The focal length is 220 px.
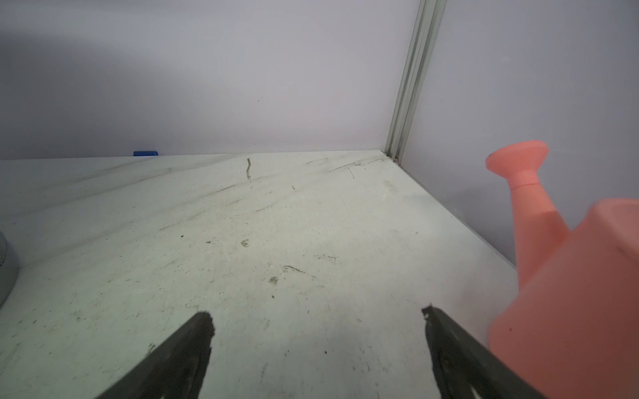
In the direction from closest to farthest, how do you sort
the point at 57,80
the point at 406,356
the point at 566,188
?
the point at 406,356 < the point at 566,188 < the point at 57,80

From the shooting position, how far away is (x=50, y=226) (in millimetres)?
234

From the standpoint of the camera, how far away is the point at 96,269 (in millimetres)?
199

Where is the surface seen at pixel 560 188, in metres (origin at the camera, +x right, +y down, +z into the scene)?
(0.282, -0.004, 0.257)

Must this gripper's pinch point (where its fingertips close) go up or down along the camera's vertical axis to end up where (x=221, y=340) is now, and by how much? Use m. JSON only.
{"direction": "down", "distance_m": 0.050}

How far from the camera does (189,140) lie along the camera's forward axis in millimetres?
418

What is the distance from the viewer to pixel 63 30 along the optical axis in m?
0.305

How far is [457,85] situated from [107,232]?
0.518 metres

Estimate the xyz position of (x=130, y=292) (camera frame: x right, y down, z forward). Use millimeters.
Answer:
(-153, 77, 185)

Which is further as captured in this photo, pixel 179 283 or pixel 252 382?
pixel 179 283

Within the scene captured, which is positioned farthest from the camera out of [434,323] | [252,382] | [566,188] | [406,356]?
[566,188]

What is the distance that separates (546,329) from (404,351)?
3.41 inches

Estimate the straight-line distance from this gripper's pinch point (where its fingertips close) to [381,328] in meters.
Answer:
0.114

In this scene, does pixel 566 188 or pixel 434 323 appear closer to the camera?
pixel 434 323

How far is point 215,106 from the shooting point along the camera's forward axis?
1.312ft

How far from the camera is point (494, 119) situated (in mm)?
322

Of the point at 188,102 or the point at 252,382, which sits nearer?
the point at 252,382

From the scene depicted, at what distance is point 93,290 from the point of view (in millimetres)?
184

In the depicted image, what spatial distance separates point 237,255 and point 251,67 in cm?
30.4

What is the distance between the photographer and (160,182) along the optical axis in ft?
1.045

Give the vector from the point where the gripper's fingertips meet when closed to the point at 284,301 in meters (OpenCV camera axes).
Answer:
(-0.026, 0.037, 0.097)

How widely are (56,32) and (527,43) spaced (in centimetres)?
61.7

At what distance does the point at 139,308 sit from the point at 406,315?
21.7 cm

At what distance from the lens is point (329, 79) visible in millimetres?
425

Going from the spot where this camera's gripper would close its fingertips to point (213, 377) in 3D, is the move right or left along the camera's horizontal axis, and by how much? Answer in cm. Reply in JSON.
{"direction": "left", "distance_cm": 6.5}

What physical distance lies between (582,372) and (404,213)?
0.202 meters

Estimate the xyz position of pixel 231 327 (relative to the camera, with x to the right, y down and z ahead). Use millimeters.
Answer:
(-64, 96, 171)
